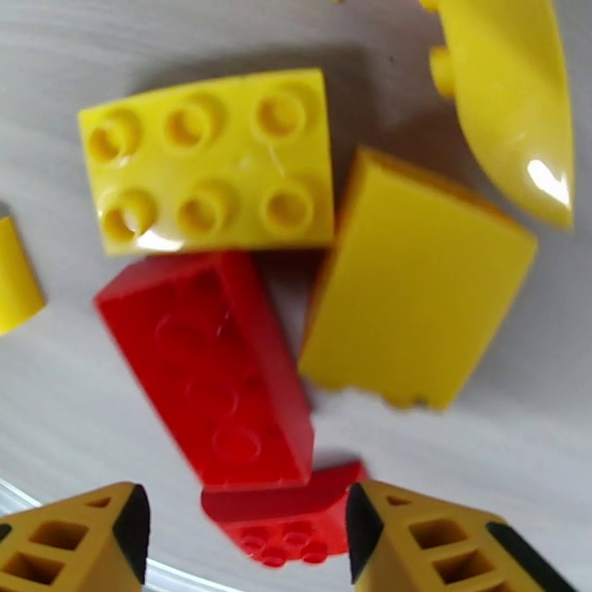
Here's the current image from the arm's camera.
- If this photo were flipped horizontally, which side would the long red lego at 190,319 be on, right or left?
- Right
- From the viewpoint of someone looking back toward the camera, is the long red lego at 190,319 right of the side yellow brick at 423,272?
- Yes
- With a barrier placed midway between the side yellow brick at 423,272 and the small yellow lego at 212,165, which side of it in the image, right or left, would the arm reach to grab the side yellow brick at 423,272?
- Right
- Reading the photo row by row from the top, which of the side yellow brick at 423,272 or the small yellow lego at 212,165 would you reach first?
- The small yellow lego
